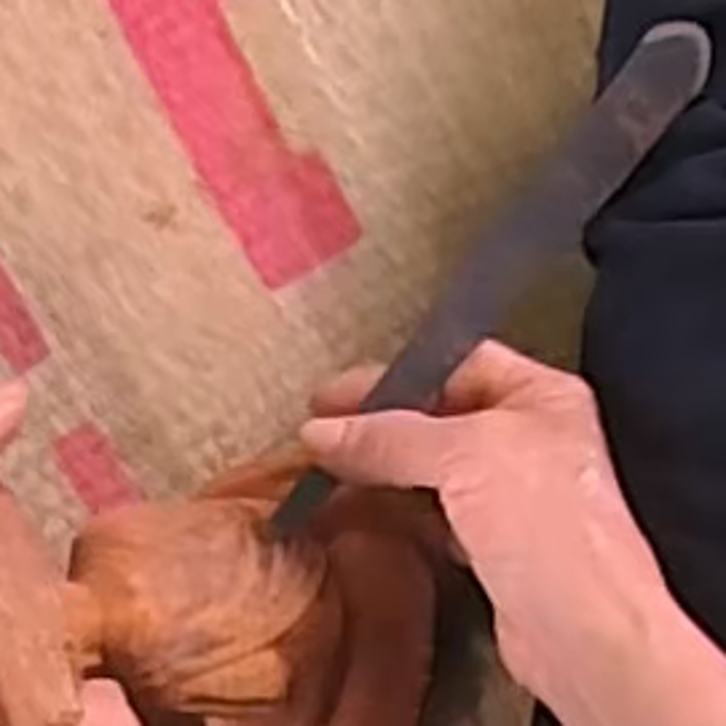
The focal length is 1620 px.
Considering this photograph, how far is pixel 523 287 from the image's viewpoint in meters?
0.486

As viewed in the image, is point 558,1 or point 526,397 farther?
point 558,1

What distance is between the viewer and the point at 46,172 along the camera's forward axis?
1.982 feet

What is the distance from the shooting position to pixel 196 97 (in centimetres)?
61.1

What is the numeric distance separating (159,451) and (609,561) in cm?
22.1

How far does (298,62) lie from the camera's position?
60.9 centimetres

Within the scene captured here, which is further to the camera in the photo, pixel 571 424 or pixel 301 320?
pixel 301 320

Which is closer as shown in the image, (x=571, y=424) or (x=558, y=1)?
(x=571, y=424)

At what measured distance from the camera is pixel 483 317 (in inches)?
19.23

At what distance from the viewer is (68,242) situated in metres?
0.601

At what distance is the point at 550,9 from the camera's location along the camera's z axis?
2.010ft

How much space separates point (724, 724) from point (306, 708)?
5.74 inches

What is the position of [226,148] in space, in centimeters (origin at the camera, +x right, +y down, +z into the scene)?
(-5.1, -8.0, 61.0)

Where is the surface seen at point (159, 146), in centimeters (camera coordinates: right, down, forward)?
(-7.4, -7.9, 60.2)

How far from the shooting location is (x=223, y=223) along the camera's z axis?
0.601m

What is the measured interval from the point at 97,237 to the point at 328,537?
0.163 metres

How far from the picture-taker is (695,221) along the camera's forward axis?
47.4 cm

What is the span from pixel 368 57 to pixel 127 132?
9.3 centimetres

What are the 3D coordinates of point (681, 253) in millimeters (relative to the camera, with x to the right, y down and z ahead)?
(93, -32, 468)

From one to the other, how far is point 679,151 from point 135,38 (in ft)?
0.743

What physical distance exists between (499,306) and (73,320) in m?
0.184
